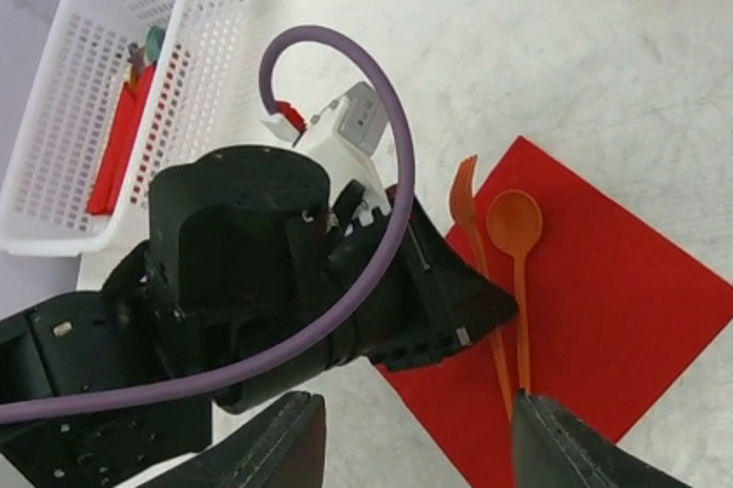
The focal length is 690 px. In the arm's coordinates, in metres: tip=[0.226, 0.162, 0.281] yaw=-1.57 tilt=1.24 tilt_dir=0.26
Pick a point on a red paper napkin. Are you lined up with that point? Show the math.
Red paper napkin: at (624, 308)
Spot straight below the gripper: (724, 468)
Error right in the image ≈ -0.047 m
Error up in the image ≈ 0.099 m
Image right, in the arm's axes = (cos(yaw), sin(yaw)) = (cos(-1.57), sin(-1.57)) = (0.001, -1.000)
Image up, in the arm's axes = (-sin(yaw), cos(yaw)) = (1.000, 0.001)
Move = error right × image right + error up × image up = -0.047 × (0.001, -1.000) + 0.099 × (1.000, 0.001) = (0.099, 0.047) m
Goal = tip + move = (0.226, 0.162) + (0.099, 0.047) = (0.325, 0.209) m
Length of the move = √(0.099² + 0.047²) = 0.110 m
Lined up (within 0.02 m)? 0.110 ≥ 0.02, so no
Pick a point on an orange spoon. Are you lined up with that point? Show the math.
Orange spoon: at (516, 212)
Spot straight below the gripper: (724, 468)
Error right in the image ≈ -0.111 m
Error up in the image ≈ 0.175 m
Image right, in the arm's axes = (cos(yaw), sin(yaw)) = (cos(-1.57), sin(-1.57)) = (0.001, -1.000)
Image up, in the arm's axes = (-sin(yaw), cos(yaw)) = (1.000, 0.001)
Move = error right × image right + error up × image up = -0.111 × (0.001, -1.000) + 0.175 × (1.000, 0.001) = (0.175, 0.111) m
Goal = tip + move = (0.226, 0.162) + (0.175, 0.111) = (0.401, 0.273) m
Length of the move = √(0.175² + 0.111²) = 0.207 m
Lined up (within 0.02 m)? 0.207 ≥ 0.02, so no
